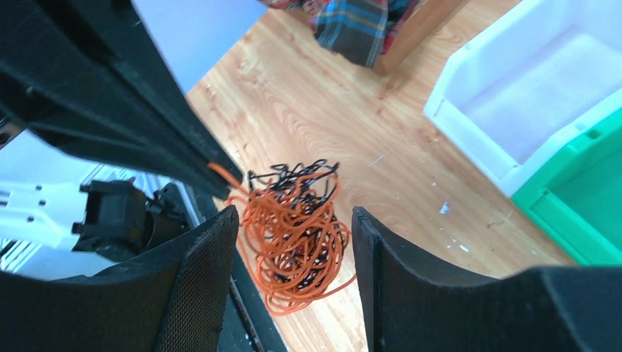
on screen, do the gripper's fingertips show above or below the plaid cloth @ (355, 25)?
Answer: Below.
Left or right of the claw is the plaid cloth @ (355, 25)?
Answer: right
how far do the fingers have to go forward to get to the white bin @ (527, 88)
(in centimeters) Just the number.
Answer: 19.3
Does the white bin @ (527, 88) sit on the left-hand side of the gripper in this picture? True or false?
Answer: False.
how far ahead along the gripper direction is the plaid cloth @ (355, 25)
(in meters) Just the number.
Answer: 0.253
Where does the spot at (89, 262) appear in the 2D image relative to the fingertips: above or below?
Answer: Below.
